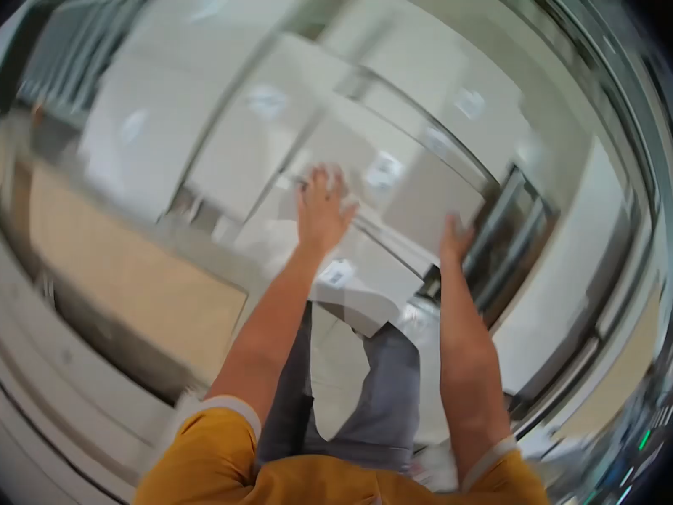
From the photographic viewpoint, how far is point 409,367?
0.570 m

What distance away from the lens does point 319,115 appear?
1.688 feet

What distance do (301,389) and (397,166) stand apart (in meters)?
0.523

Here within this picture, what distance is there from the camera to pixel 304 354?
0.546 m

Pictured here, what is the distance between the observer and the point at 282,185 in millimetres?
553

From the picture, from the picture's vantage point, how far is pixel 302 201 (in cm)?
53.8

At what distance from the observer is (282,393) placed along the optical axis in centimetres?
43.0

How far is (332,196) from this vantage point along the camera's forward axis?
1.738 feet

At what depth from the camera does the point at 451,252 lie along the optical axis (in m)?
0.507

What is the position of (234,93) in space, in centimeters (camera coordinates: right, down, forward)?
(-22.1, -35.5, 46.5)

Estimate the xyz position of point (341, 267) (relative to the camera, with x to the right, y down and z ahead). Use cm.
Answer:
(1.1, 3.6, 63.2)

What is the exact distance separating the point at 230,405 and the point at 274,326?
0.486ft

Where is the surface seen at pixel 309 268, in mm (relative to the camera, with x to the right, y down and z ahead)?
(-49, 28, 470)

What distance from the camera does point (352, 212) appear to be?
1.762 ft
